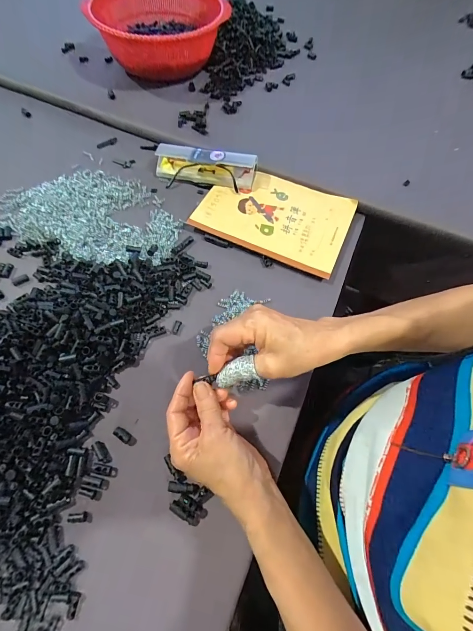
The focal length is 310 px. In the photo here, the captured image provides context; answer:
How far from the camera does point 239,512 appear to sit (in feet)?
0.790

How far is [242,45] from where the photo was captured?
1.984 feet

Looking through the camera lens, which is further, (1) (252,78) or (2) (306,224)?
(1) (252,78)

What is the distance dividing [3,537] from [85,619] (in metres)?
0.098

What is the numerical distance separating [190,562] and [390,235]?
49.7cm

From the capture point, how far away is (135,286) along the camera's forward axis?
0.368 metres

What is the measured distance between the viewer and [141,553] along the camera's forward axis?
0.278 m

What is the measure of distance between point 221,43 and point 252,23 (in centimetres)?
10.7

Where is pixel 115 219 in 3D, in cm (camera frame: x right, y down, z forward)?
(-17.7, -14.1, 44.1)

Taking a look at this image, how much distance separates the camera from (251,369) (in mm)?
286

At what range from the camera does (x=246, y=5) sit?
2.086 ft

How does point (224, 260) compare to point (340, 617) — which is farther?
point (224, 260)

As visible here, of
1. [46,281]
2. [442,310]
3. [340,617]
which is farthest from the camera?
[46,281]

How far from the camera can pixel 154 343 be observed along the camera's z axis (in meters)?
0.361

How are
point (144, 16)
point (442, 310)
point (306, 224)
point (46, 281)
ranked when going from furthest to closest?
point (144, 16) > point (306, 224) > point (46, 281) > point (442, 310)

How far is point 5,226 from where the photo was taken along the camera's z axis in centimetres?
42.4

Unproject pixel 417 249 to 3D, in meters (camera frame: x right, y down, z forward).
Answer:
(0.283, -0.105, 0.494)

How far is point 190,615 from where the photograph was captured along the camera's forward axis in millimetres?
260

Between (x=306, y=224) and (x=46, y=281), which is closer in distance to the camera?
(x=46, y=281)

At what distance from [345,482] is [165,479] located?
0.564 ft

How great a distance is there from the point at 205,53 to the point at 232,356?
1.766ft

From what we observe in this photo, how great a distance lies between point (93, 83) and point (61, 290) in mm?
449

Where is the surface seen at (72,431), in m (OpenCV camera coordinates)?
(-0.166, 0.116, 0.306)
